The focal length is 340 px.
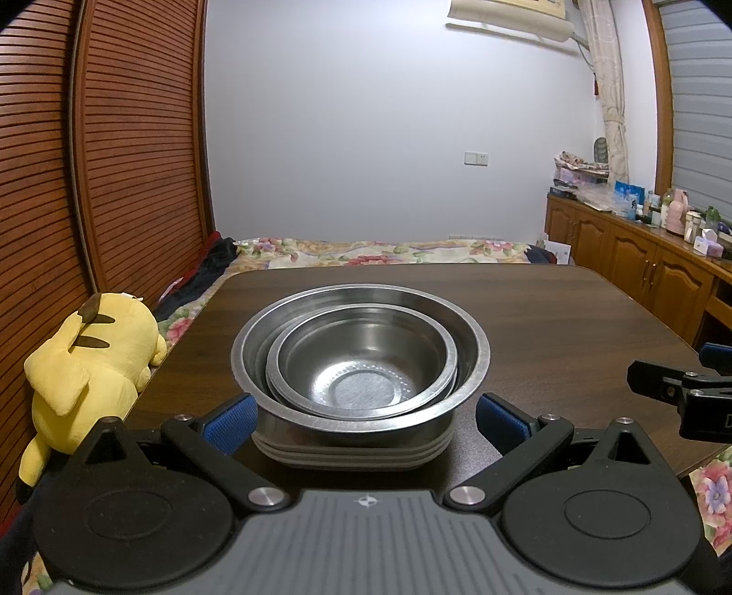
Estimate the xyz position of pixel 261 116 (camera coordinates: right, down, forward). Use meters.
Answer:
(-0.729, -1.330, 1.875)

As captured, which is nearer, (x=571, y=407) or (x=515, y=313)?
(x=571, y=407)

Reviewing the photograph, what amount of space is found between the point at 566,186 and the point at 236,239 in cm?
233.5

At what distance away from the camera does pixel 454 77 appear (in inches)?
70.31

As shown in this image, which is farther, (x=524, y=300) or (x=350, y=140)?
(x=350, y=140)

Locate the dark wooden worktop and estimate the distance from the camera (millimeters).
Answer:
[571, 320], 394 millimeters

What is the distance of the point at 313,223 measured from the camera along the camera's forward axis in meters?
2.23

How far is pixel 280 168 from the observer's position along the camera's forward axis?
2051 mm

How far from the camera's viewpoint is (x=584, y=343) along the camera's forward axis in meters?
0.34

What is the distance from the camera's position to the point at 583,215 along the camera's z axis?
1719 millimetres

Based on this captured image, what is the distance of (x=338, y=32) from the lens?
1.62 m

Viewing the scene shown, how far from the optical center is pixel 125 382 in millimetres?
540

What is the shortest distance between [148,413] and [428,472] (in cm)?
24.6

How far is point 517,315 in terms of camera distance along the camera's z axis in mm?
408

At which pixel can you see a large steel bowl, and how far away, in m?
(471, 347), 0.227 m

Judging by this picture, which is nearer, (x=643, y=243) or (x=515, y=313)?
(x=515, y=313)

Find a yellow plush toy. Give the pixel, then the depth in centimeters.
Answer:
[87,361], 47.7 centimeters

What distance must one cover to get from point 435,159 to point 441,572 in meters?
2.32

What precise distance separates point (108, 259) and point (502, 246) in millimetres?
1574

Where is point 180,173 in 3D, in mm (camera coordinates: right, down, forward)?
(-715, -540, 1046)

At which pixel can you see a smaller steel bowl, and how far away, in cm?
(361, 361), 28.1 cm
